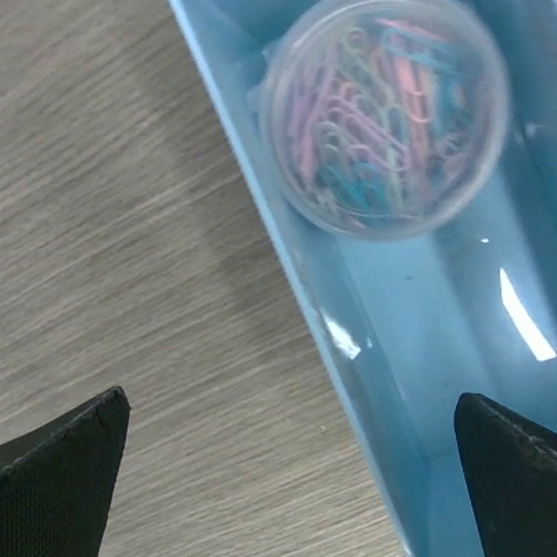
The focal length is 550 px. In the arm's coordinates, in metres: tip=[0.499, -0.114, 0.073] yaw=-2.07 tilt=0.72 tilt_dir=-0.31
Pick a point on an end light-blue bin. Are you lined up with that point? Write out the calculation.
End light-blue bin: at (535, 304)
Spot straight below the gripper: (323, 359)
Gap right in the image ≈ 0.073 m
Gap up in the image ≈ 0.023 m
Image right, in the arm's axes = (cos(yaw), sin(yaw)) = (cos(-2.07), sin(-2.07)) = (-0.479, -0.878)
Image up, in the arm's axes = (-sin(yaw), cos(yaw)) = (0.878, -0.479)
Move = gap right × image right + gap up × image up = 0.073 × (-0.479, -0.878) + 0.023 × (0.878, -0.479) = (-0.015, -0.075) m
New position = tip + move = (0.499, -0.114) + (-0.015, -0.075) = (0.484, -0.189) m
Distance to move = √((-0.015)² + (-0.075)²) = 0.076 m
Lined up (within 0.02 m)? 0.076 ≥ 0.02, so no
